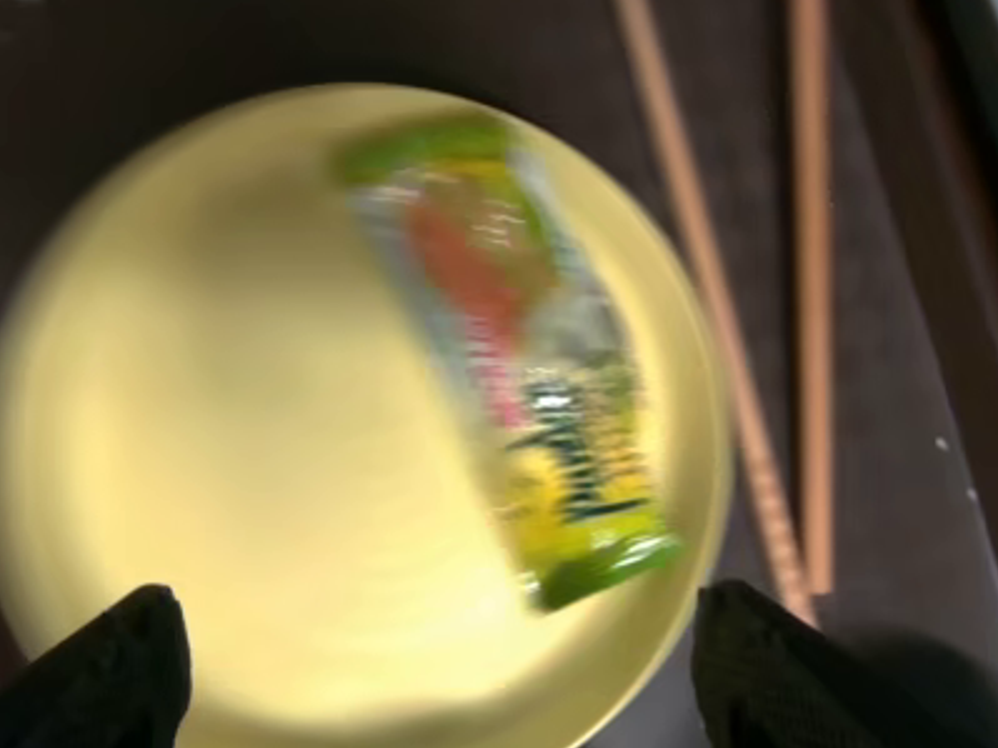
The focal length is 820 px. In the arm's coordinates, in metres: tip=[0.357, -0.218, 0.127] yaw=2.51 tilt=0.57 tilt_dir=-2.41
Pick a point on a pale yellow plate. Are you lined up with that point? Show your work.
Pale yellow plate: at (221, 459)
Spot straight below the gripper: (365, 512)
Offset right in the image: about -0.039 m
Offset up in the image: about 0.015 m
Image right, in the arm's axes = (cos(yaw), sin(yaw)) = (cos(2.51), sin(2.51)) = (-0.807, 0.590)
Image up, in the arm's axes = (-sin(yaw), cos(yaw)) = (-0.590, -0.807)
Move = offset right * image right + offset up * image up = -0.039 * (-0.807, 0.590) + 0.015 * (-0.590, -0.807) = (0.023, -0.035) m
Goal = tip + move = (0.357, -0.218) + (0.023, -0.035) = (0.380, -0.253) m
Distance to move = sqrt(0.023^2 + (-0.035)^2) = 0.042 m
Lined up (within 0.02 m)? 0.042 >= 0.02, so no
